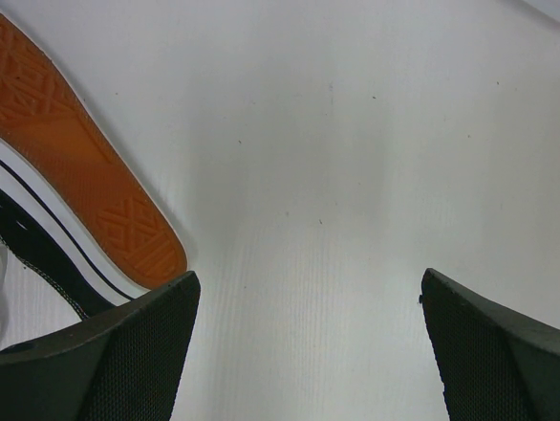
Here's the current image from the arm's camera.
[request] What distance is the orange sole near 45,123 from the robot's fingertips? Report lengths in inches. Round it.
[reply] 7 inches, roughly.
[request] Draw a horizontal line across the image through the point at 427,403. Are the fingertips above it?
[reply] Yes.
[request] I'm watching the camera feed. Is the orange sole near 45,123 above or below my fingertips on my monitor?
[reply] In the frame, the orange sole near 45,123 is above the fingertips.
